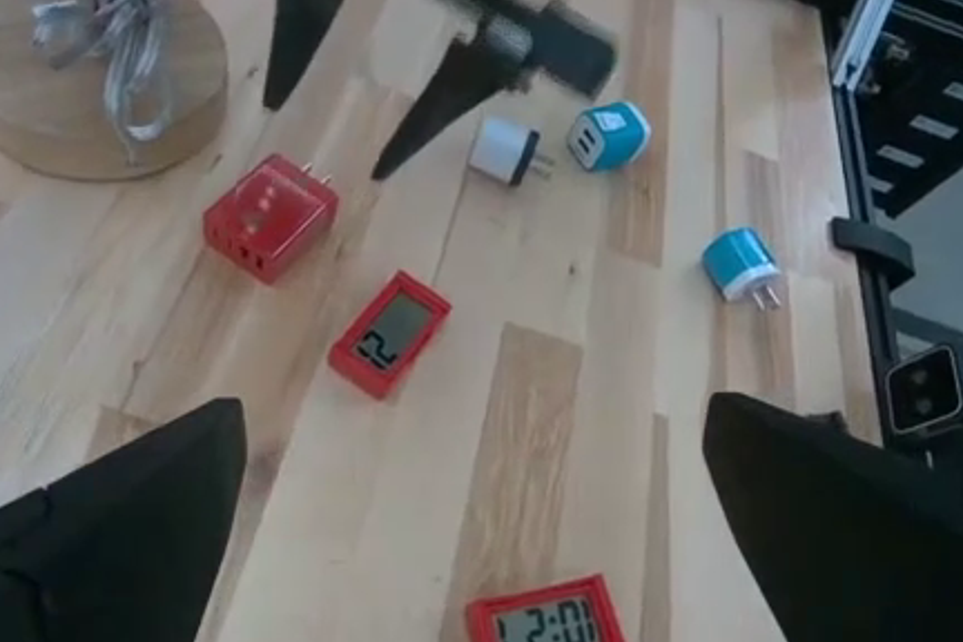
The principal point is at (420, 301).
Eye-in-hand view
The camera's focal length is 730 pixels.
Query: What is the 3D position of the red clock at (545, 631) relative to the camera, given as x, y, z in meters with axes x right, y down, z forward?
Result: (0.054, 0.141, 0.308)
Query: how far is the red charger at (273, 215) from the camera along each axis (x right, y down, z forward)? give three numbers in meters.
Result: (-0.076, -0.045, 0.374)
